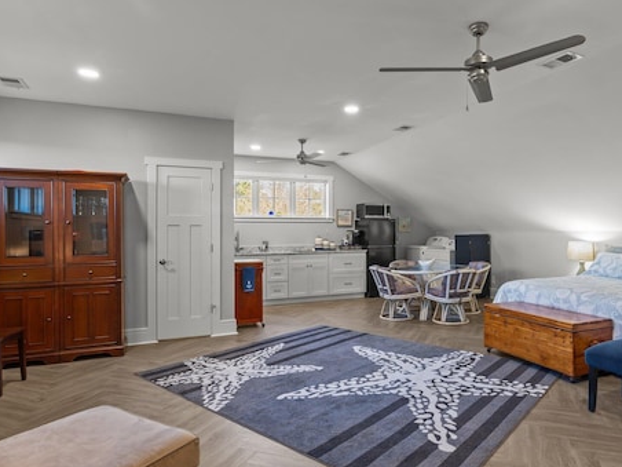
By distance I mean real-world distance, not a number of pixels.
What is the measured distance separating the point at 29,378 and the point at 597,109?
5.86 m

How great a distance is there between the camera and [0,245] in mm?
4396

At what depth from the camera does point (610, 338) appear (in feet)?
11.6

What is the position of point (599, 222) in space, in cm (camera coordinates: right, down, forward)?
(414, -16, 585)

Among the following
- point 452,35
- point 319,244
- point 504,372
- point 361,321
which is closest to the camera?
point 452,35

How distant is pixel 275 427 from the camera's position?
9.38ft

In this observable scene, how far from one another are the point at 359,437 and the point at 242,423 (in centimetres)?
80

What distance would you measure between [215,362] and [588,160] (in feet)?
15.5

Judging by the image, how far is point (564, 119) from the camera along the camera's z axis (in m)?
4.42

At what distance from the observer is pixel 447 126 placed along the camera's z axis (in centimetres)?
554

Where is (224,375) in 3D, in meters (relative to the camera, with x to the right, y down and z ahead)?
(-0.74, 1.25, 3.96)

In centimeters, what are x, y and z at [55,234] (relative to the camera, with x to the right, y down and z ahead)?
(-245, 1, 456)

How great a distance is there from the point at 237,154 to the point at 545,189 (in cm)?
511

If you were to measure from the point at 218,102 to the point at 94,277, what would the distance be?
7.23 feet

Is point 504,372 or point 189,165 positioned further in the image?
point 189,165

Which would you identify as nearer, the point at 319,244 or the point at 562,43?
the point at 562,43

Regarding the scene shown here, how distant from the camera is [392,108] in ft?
16.3

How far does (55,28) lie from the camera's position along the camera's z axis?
3.24 metres

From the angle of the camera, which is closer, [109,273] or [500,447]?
[500,447]

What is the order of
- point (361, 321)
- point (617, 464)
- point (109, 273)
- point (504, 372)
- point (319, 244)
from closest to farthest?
1. point (617, 464)
2. point (504, 372)
3. point (109, 273)
4. point (361, 321)
5. point (319, 244)

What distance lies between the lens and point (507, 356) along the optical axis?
420cm

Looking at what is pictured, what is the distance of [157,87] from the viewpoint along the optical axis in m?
4.42

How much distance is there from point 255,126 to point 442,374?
3913 millimetres
